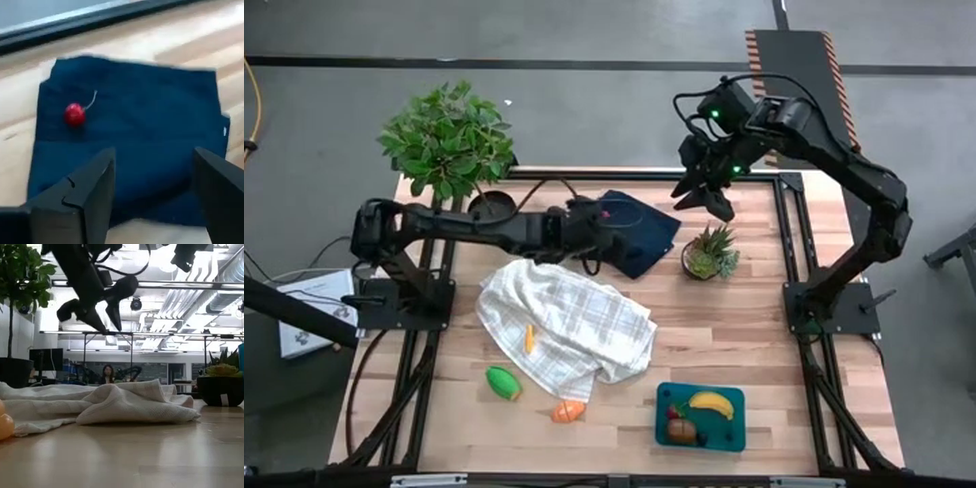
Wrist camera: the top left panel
how far is the hand from the red berry at (74, 114) at the finger tips
Round it. Say it as you would aloud.
Seventeen centimetres

